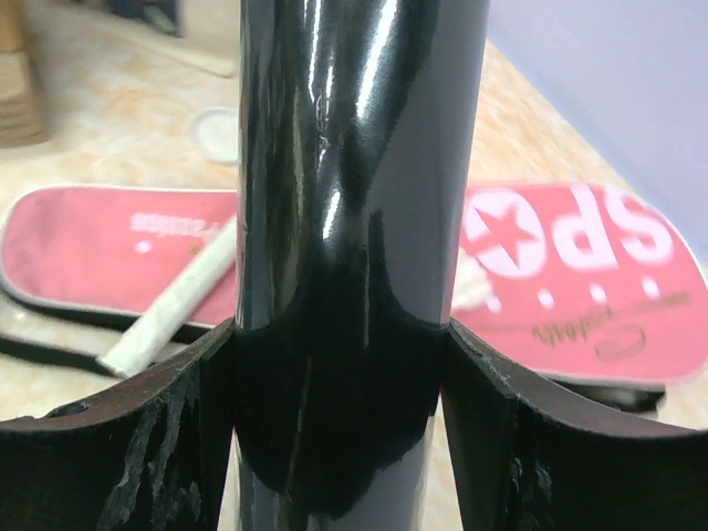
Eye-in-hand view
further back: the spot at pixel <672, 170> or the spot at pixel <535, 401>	The spot at pixel <672, 170>
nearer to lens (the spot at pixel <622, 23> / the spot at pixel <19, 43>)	The spot at pixel <19, 43>
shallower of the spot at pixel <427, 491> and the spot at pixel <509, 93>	The spot at pixel <427, 491>
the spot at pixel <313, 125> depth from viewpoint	4 in
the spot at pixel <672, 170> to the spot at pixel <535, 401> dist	24 in
